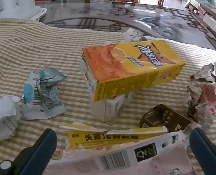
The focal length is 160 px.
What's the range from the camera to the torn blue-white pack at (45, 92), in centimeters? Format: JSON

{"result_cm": 23.0}

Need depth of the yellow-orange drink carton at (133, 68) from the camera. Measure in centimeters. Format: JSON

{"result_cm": 18.0}

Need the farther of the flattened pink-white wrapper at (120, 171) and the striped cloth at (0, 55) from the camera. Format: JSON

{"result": "striped cloth"}

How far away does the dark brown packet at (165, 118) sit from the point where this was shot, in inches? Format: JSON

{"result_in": 8.5}

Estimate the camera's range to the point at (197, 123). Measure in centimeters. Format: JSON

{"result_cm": 19.0}

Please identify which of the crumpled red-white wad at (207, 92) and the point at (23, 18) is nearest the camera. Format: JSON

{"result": "crumpled red-white wad at (207, 92)"}

